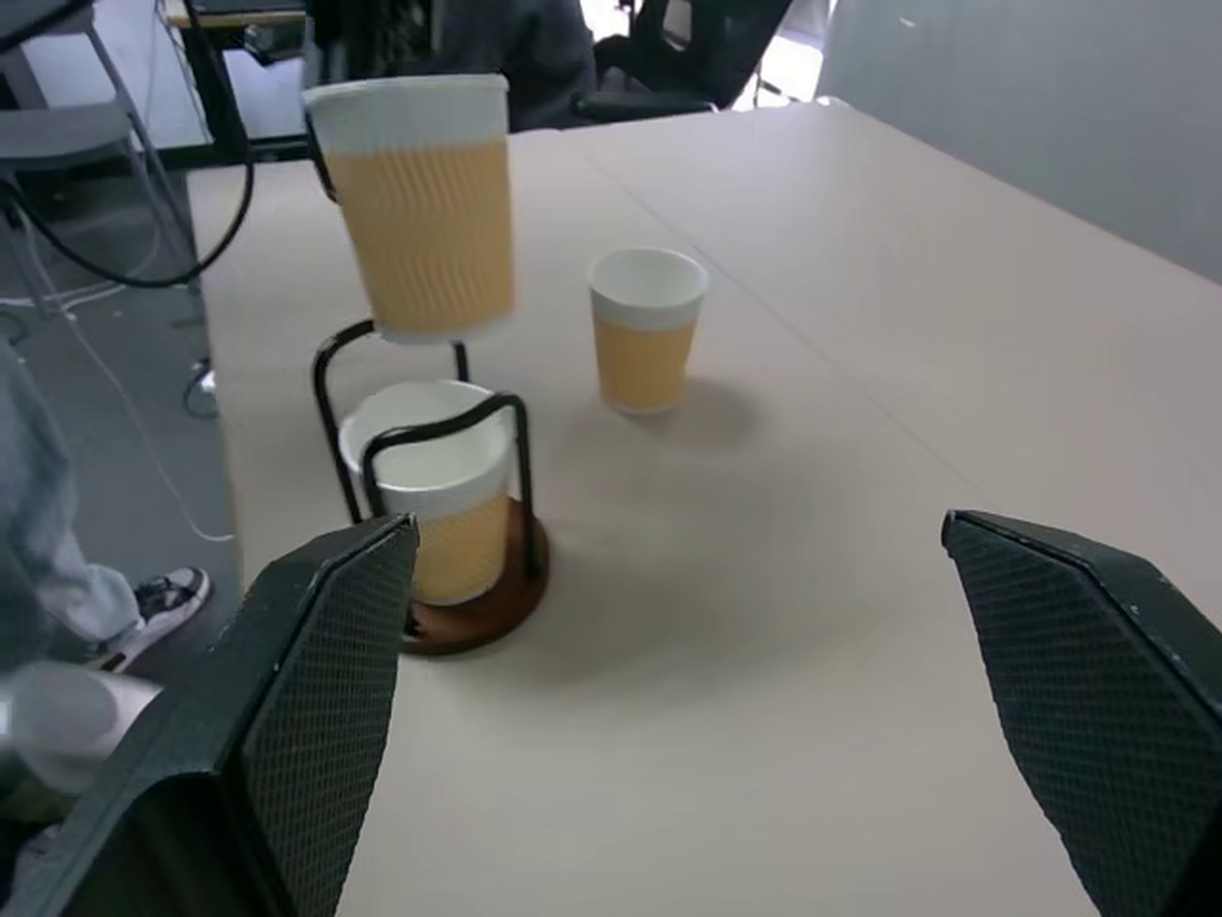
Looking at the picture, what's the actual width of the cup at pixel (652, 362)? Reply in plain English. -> The real-world width of the cup at pixel (652, 362) is close to 5.6 cm.
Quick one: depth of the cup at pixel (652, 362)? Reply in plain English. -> The depth of the cup at pixel (652, 362) is 43.9 cm.
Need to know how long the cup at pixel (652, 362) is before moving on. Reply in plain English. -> At its longest, the cup at pixel (652, 362) measures roughly 9.9 cm.
